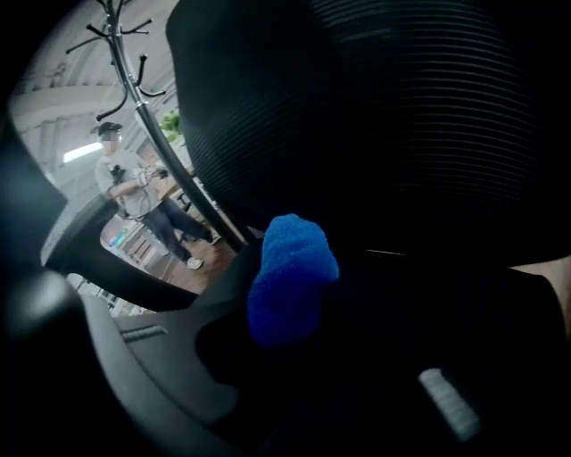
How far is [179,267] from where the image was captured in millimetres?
1475

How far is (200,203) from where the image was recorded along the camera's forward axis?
387mm

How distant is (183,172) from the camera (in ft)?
1.076

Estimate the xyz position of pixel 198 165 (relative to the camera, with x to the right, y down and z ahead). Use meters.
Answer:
(-0.114, -0.079, 0.146)

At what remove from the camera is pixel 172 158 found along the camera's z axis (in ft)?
0.963

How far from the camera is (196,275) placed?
1.204m

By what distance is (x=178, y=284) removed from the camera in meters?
1.193

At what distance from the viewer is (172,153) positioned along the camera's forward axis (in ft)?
0.958

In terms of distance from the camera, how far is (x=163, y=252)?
201.3cm

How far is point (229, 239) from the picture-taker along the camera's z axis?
484 millimetres
